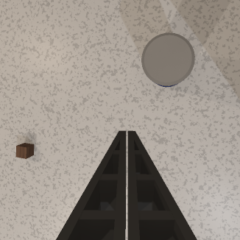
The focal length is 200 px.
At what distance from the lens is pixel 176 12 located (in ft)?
1.112

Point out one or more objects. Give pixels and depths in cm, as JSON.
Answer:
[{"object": "block", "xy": [25, 150], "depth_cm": 42.2}, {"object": "can", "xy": [168, 59], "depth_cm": 24.0}]

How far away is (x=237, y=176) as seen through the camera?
35.8 centimetres

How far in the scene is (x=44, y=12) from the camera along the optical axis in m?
0.395

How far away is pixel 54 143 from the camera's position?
1.418 ft

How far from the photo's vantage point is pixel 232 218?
1.219 ft

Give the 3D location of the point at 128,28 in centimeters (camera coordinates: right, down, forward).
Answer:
(1.6, -17.3, 36.2)

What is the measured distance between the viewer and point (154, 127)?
0.379m

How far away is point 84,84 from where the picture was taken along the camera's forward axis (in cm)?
39.8

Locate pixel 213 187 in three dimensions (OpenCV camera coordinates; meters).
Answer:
(0.172, 0.122, 0.371)

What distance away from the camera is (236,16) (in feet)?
1.044
